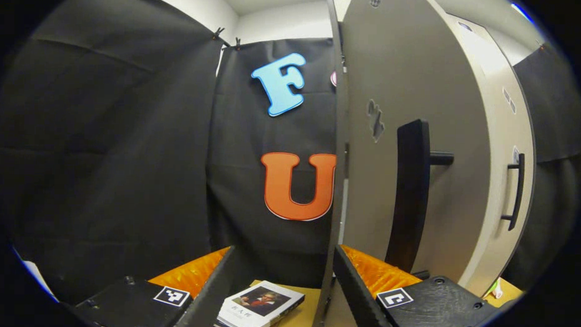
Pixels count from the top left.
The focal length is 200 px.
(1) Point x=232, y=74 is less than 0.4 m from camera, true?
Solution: no
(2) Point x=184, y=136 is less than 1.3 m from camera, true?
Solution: yes
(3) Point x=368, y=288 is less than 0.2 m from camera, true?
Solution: yes
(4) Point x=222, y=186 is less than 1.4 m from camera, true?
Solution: yes
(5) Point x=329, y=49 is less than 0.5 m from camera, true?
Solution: no
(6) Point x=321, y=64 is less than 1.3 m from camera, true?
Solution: yes
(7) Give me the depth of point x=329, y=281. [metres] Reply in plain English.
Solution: Roughly 0.317 m from the viewpoint.
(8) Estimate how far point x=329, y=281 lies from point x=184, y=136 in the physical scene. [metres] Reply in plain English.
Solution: approx 0.725 m
